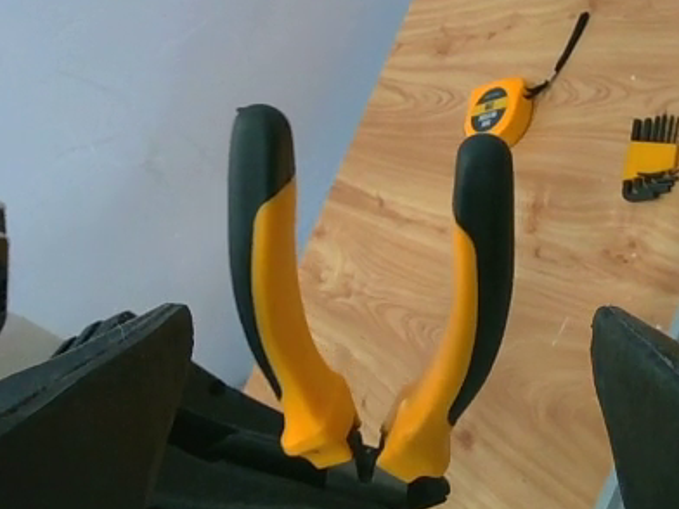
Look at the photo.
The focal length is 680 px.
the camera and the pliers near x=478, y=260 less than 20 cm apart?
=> yep
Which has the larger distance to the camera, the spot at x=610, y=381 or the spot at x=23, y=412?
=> spot at x=610, y=381
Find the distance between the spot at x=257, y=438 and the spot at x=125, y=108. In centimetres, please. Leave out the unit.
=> 56.2
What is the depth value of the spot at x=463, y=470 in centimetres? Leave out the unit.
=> 46.3
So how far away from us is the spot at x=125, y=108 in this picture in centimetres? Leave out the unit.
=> 70.6
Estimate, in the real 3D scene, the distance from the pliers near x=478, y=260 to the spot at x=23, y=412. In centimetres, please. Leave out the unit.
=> 9.0
